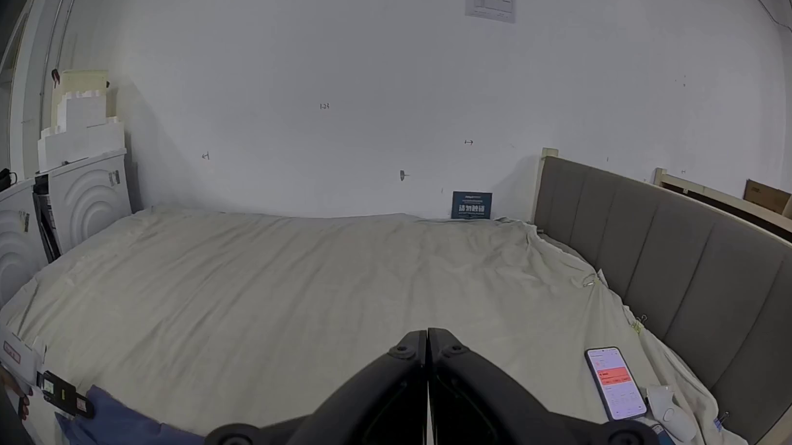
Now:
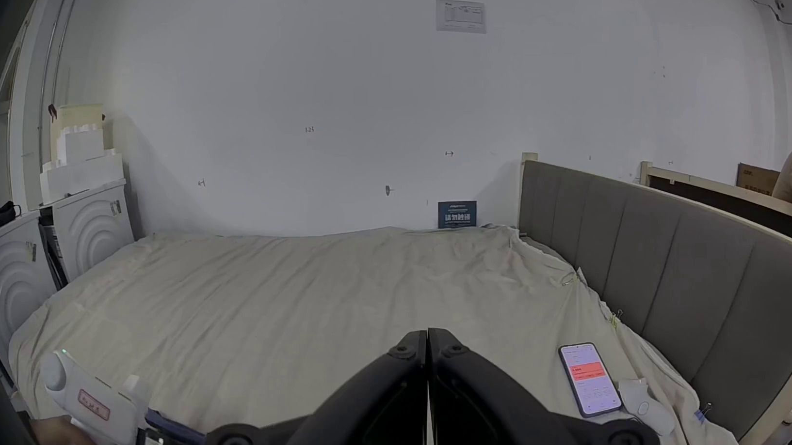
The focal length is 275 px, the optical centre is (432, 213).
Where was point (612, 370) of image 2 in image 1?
[637, 375]
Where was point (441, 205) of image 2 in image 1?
[456, 195]
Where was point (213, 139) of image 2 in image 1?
[221, 111]
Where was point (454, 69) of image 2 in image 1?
[480, 56]
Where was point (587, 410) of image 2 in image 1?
[615, 415]
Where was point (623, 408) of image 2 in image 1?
[649, 415]
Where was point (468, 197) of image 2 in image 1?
[484, 189]
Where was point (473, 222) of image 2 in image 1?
[487, 215]
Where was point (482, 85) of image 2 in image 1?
[507, 76]
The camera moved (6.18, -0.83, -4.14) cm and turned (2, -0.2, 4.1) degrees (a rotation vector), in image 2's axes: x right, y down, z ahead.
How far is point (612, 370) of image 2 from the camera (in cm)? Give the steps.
Match in image 1: (637, 375)
Lens distortion: too large to triangulate
Depth by eye ~ 37.9 cm
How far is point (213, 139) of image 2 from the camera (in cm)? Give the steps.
Match in image 1: (221, 111)
Lens distortion: too large to triangulate
Depth by eye ~ 102.3 cm
